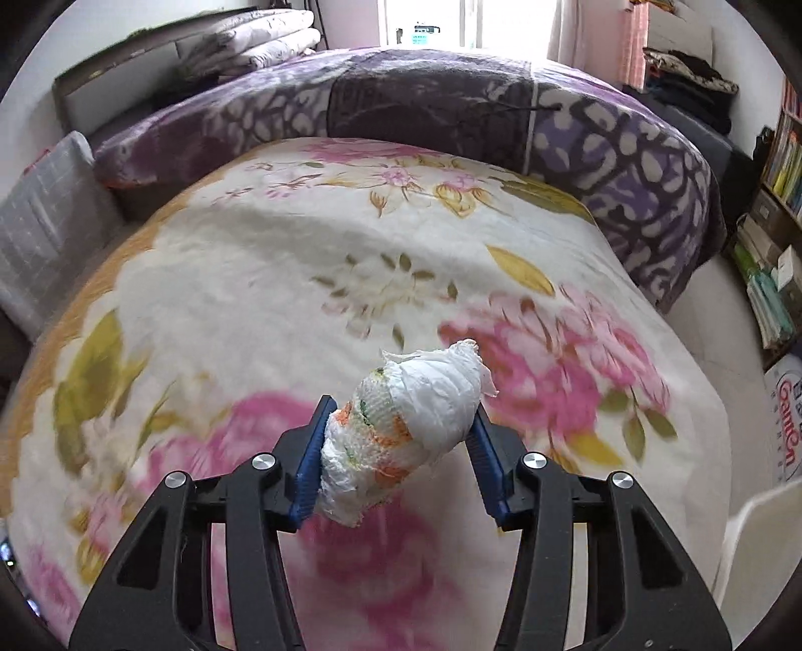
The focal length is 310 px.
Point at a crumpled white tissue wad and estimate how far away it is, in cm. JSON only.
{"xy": [401, 431], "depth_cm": 8.8}
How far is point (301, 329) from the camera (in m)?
0.168
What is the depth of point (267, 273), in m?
0.195
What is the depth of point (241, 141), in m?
0.407
